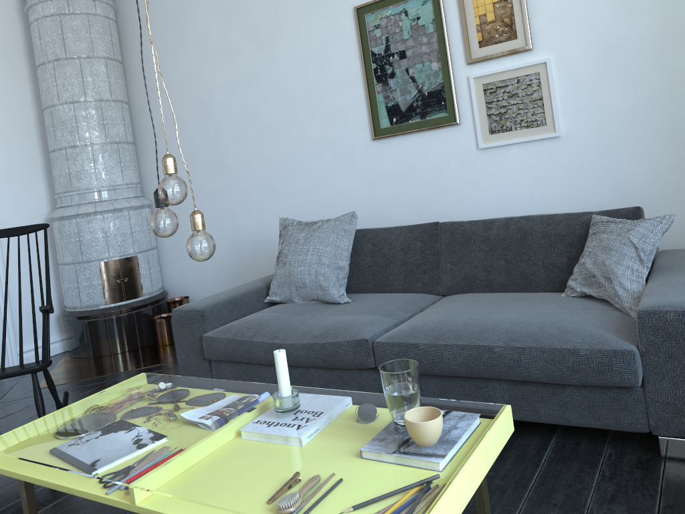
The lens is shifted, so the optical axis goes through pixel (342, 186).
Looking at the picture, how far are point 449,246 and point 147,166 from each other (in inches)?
108

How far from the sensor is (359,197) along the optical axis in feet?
12.1

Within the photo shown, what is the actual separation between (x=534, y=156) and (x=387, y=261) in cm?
95

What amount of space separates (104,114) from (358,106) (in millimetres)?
1957

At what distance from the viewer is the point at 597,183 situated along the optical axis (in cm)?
295

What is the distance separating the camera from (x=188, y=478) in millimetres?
9265

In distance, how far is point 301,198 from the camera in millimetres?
3926

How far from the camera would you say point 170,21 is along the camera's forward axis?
4418 millimetres

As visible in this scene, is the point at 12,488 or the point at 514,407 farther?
the point at 12,488

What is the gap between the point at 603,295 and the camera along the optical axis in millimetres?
2330

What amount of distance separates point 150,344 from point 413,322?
260 centimetres

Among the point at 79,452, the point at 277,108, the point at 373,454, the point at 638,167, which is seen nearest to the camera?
the point at 638,167

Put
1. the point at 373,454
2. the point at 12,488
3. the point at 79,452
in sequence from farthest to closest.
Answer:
the point at 373,454 → the point at 79,452 → the point at 12,488

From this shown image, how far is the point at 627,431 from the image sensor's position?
190cm

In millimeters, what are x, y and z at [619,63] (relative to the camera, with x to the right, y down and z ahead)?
(1338, -597, 2848)

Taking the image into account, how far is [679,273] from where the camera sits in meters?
2.19

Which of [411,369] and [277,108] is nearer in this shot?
[411,369]

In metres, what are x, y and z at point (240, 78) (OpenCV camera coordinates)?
(-0.71, -0.75, 4.11)

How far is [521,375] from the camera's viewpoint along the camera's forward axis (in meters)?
2.02

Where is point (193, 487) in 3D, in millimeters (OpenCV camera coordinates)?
(-2333, 4713, 9233)

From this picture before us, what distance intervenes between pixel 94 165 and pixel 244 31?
1.45 m

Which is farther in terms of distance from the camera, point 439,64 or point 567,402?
point 439,64

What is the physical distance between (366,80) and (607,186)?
1479 mm
